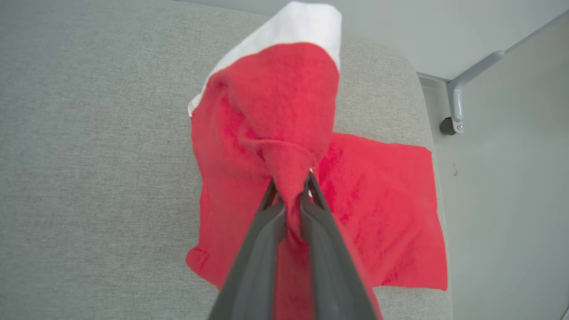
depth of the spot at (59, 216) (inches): 8
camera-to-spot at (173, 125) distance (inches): 9
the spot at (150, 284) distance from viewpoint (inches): 8
